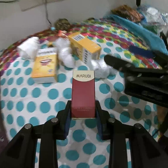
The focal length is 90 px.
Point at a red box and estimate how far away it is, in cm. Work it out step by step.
Pixel: (83, 93)
Edge pixels: (71, 94), (95, 94)
Size in pixels = 95 - 71 = 24 px
True size: about 2.8 cm
Depth = focal length * true size / size in pixels = 90 * 2.8 / 24 = 10.5 cm
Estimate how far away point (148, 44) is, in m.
0.281
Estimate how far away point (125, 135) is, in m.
0.062
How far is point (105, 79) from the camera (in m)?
0.200
